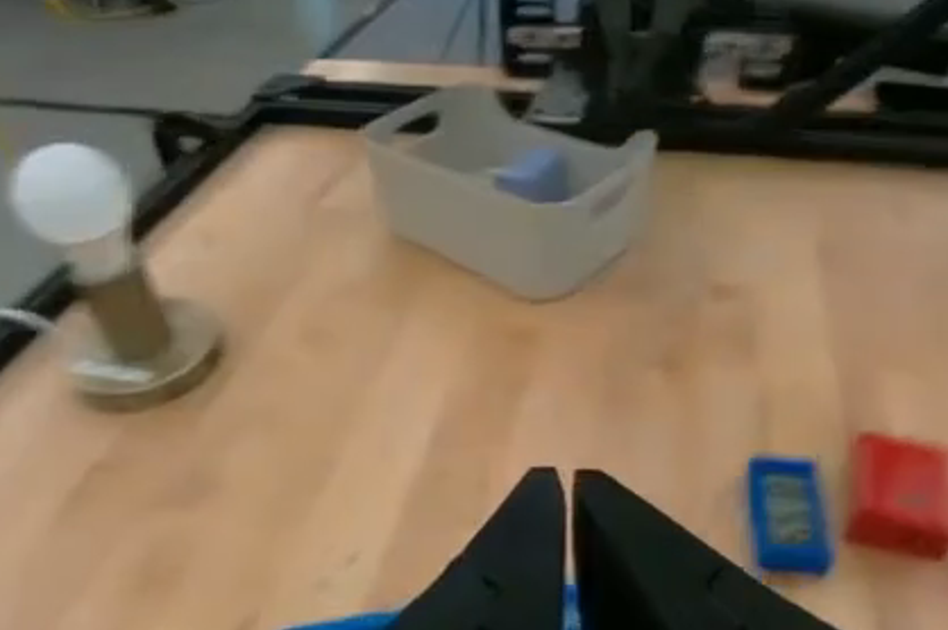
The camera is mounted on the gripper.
please estimate depth for the red block
(Unit: cm) Round it. Say it as you would aloud. thirty-six centimetres
I need the width of the blue rectangle. (Unit: cm) Round it. Say it as you would aloud. four centimetres
Straight-line distance, the round stand near (173, 365) to the blue rectangle near (790, 515) (cm)? Round it. Say it as you would aloud. thirty-seven centimetres
